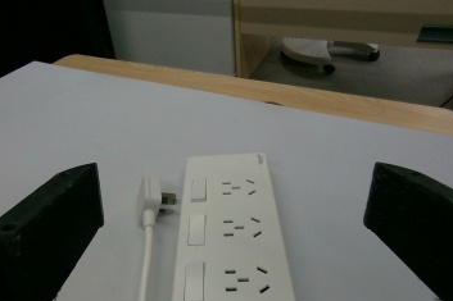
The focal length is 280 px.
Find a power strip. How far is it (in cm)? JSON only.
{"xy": [231, 260], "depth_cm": 21.2}
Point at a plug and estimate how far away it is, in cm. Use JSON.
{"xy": [152, 197], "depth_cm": 25.5}
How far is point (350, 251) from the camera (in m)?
0.234
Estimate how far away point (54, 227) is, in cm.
6.8
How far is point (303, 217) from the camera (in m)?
0.263
